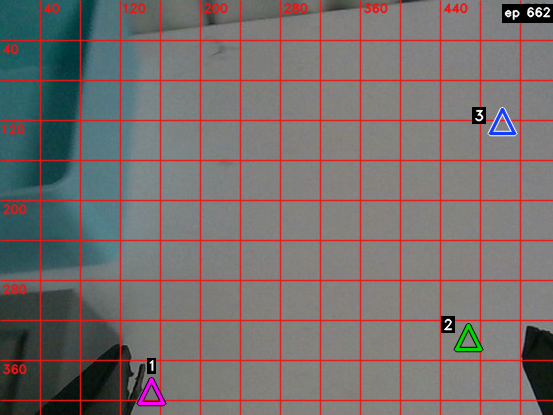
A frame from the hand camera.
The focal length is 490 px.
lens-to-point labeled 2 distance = 31 cm
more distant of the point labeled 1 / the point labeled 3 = The point labeled 3
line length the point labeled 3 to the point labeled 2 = 20 cm
